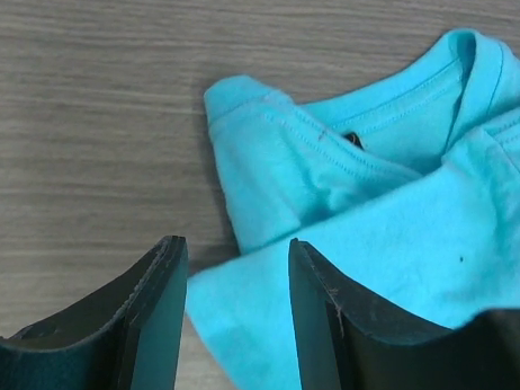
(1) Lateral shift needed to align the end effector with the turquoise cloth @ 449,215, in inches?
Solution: right: 4.1 in
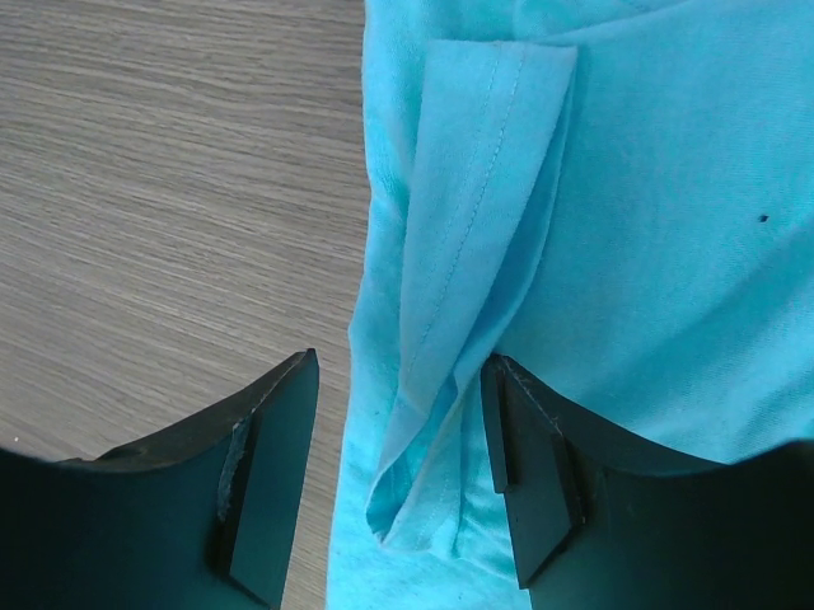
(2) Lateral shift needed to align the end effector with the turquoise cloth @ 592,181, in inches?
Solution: right: 2.0 in
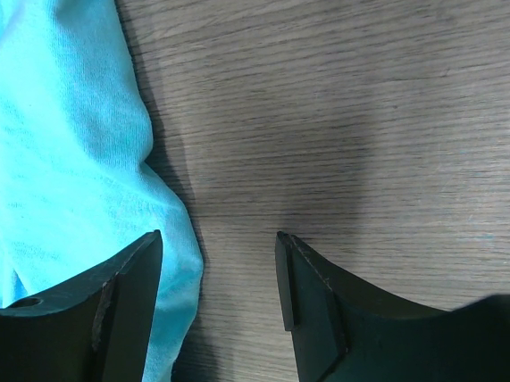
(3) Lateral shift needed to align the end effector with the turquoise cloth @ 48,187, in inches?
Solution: left: 3.3 in
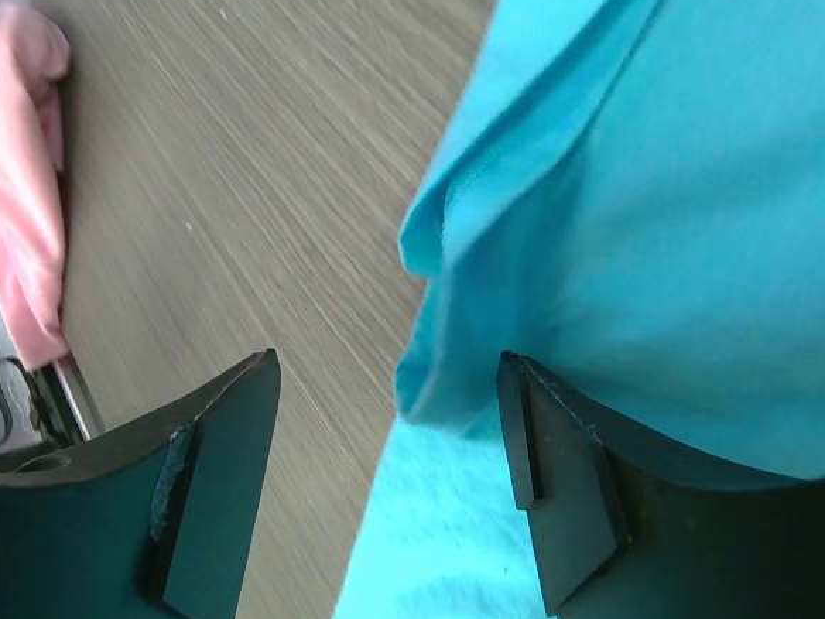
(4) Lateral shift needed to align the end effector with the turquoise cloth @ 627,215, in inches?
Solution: right: 2.3 in
